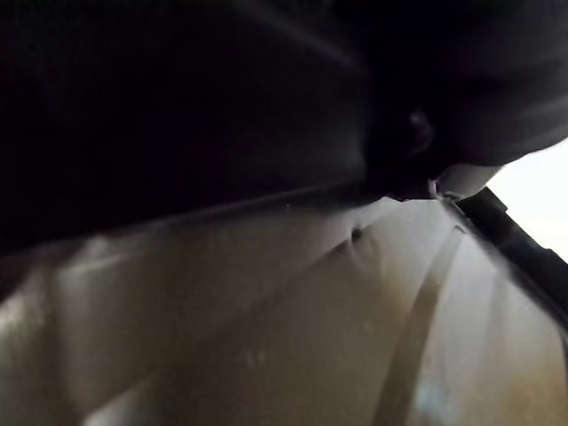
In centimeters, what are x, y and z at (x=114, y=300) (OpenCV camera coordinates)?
(-4.9, 2.0, 7.7)

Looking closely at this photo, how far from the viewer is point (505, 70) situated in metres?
0.088

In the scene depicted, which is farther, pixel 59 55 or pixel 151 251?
pixel 151 251

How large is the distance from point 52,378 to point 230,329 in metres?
0.040

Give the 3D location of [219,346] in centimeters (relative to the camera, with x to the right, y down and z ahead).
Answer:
(-2.0, 3.3, 7.7)

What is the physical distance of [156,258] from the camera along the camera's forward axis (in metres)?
0.088

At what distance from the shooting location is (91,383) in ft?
0.218

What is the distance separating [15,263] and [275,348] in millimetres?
68

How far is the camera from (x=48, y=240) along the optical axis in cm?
7.2

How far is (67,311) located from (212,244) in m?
0.044

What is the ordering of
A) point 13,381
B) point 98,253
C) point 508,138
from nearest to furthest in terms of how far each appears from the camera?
point 13,381 < point 98,253 < point 508,138

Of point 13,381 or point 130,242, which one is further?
point 130,242

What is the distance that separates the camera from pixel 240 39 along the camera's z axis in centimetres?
9.1

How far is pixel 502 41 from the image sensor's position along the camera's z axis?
80 millimetres

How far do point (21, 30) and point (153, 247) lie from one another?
0.191 ft

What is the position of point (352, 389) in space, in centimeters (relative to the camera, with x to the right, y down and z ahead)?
(2.0, 5.1, 8.9)

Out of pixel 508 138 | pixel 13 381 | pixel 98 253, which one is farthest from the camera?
pixel 508 138

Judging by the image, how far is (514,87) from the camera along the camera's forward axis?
93mm

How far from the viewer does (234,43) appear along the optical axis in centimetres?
9.1

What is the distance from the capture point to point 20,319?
6.3 cm

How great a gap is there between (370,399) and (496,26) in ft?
0.390
